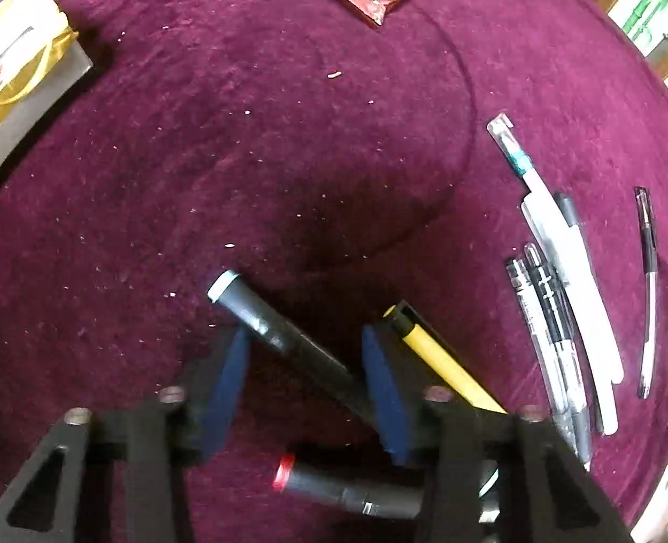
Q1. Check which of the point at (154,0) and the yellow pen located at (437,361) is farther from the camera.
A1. The point at (154,0), I'd say.

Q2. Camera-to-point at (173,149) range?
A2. Roughly 0.135 metres.

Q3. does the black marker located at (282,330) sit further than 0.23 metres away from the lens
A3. No.

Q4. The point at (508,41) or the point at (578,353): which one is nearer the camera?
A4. Going with the point at (578,353).

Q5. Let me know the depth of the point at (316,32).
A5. The camera is 0.153 metres from the point at (316,32).

